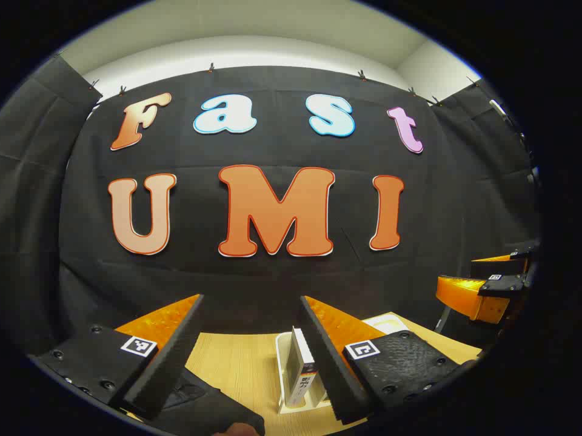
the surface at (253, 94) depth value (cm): 60.8
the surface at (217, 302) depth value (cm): 58.2
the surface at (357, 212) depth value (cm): 64.7
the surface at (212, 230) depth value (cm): 56.6
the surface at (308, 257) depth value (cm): 62.2
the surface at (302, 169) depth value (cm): 61.0
